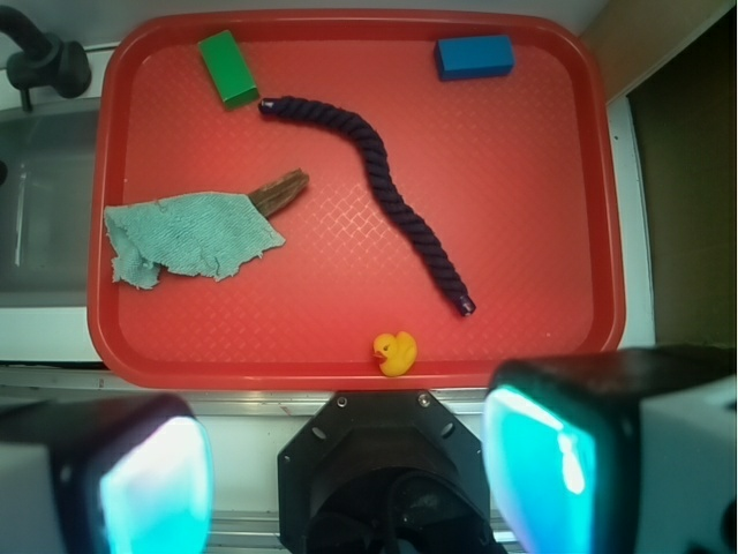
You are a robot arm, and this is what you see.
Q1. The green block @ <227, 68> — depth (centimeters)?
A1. 30.8 centimeters

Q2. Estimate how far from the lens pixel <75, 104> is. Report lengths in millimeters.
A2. 322 millimeters

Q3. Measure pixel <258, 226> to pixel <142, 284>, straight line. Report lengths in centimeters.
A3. 10.3 centimeters

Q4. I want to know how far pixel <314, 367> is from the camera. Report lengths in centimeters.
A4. 29.3 centimeters

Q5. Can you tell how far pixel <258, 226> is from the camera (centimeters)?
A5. 30.0 centimeters

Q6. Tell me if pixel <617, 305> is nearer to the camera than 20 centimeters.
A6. no

